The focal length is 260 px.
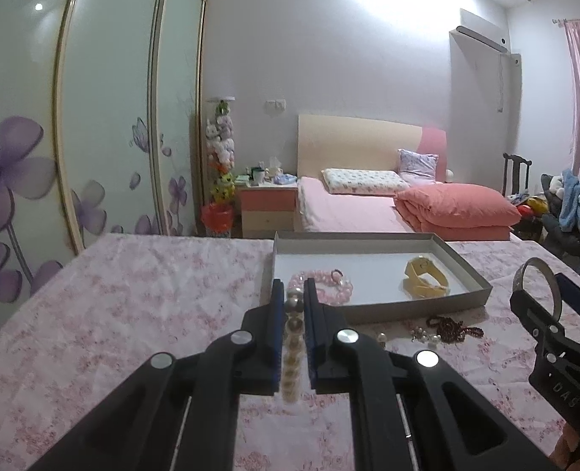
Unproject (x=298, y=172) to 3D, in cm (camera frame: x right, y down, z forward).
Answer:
(7.2, -54.7, 223.3)

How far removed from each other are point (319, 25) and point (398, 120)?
1166 mm

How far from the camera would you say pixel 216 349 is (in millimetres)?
67

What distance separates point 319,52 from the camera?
1.877 metres

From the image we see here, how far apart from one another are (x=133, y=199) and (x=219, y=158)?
96.7cm

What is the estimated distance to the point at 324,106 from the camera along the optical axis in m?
2.085

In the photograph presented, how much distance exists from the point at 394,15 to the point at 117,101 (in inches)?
97.84

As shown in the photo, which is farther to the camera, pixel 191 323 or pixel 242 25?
pixel 242 25

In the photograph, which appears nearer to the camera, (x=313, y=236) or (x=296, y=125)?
(x=313, y=236)

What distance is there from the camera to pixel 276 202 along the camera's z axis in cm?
204.8

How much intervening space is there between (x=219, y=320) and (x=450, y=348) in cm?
29.0

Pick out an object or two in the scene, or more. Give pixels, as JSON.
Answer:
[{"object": "pearl necklace", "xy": [293, 354]}]

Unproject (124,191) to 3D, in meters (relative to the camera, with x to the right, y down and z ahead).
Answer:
(-0.843, -0.212, 1.119)

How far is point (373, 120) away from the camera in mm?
2080

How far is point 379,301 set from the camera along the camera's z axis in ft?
1.131

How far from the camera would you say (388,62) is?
6.232 ft

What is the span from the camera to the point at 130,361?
0.224 metres
